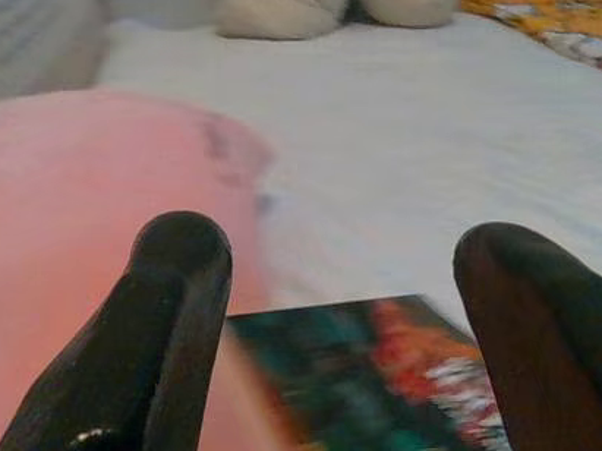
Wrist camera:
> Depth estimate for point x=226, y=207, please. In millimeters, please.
336 millimeters
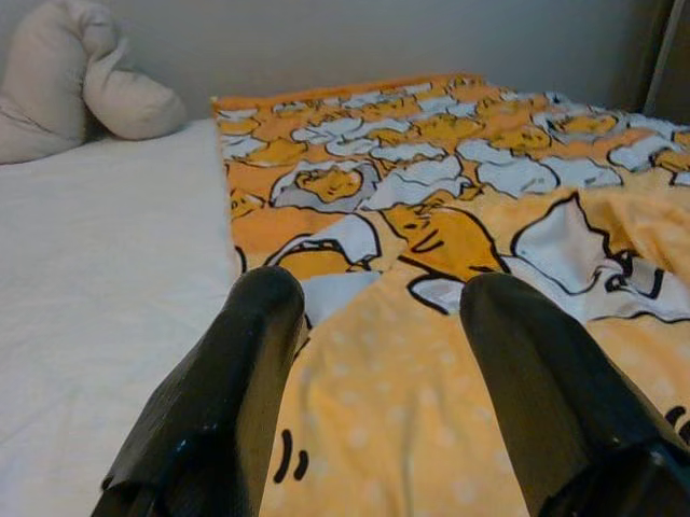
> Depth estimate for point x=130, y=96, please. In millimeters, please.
974 millimeters
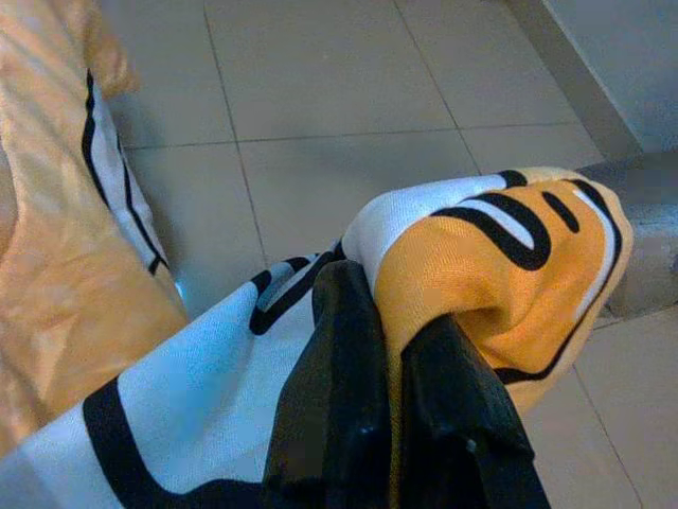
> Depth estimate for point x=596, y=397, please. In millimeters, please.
844 millimeters
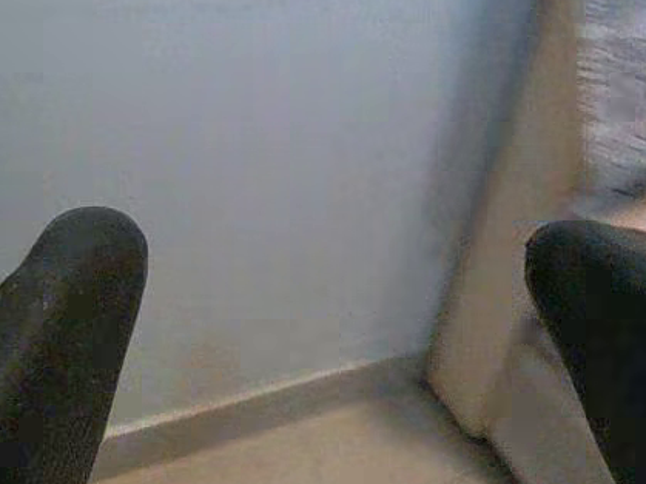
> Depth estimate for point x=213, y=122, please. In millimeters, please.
680 millimeters
